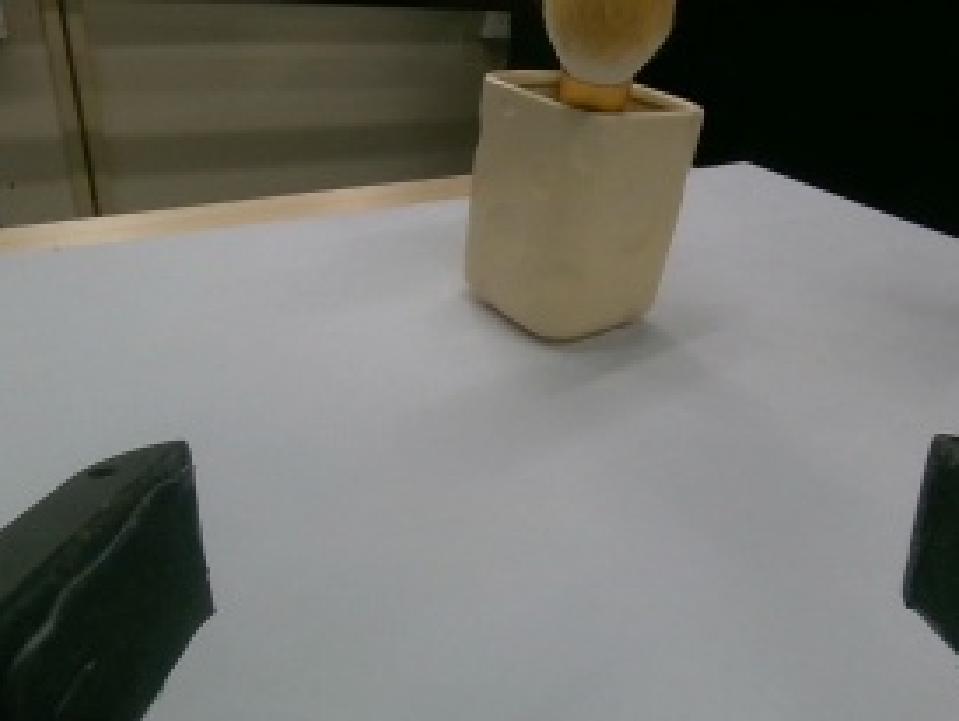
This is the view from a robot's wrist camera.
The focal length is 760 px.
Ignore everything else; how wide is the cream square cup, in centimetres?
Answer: 9.6 cm.
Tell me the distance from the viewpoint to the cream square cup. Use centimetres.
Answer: 31.5 cm.
